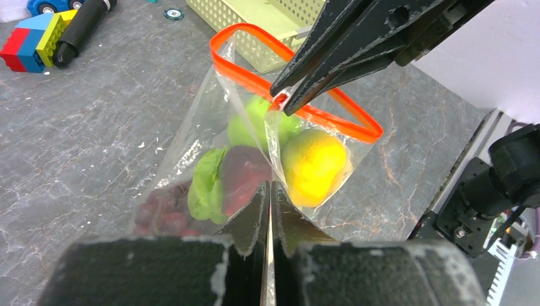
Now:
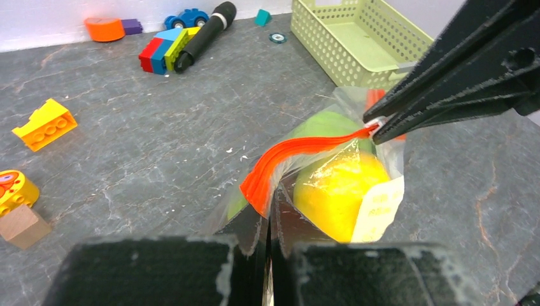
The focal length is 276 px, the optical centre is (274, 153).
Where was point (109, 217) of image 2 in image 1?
[8, 250]
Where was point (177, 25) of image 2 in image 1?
[45, 10]
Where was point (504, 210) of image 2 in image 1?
[402, 148]
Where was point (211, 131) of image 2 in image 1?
[116, 128]
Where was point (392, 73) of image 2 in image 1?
[293, 39]
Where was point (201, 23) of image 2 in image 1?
[77, 4]
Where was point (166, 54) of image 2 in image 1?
[38, 47]
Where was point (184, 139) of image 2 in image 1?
[86, 142]
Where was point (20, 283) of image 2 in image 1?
out of view
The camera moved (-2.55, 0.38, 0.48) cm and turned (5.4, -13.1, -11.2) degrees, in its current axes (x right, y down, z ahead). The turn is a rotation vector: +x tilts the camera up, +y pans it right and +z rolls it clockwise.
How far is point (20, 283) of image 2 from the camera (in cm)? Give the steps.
Match in image 1: out of view, so can't triangulate
Estimated depth ~ 27.9 cm
